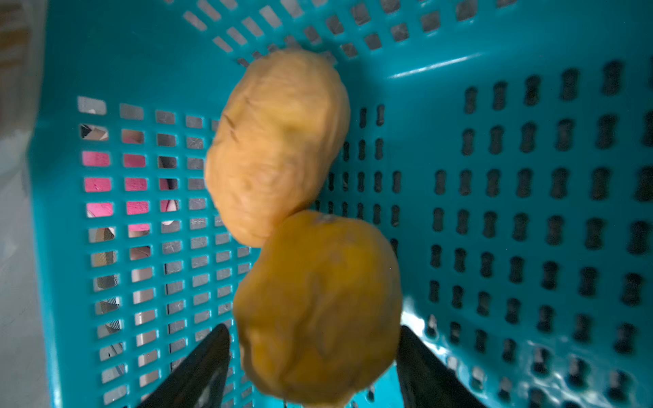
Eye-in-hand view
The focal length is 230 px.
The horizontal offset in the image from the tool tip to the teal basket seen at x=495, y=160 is 66 millimetres right.
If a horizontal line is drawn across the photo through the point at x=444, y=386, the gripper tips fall above it.
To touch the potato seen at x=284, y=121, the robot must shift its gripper 12 millimetres left, 76 millimetres up and 26 millimetres forward.
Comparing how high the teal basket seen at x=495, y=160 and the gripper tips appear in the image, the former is higher.
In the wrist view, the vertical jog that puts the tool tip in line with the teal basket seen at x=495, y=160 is 64 millimetres up.
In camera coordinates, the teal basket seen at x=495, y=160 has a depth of 85 millimetres.
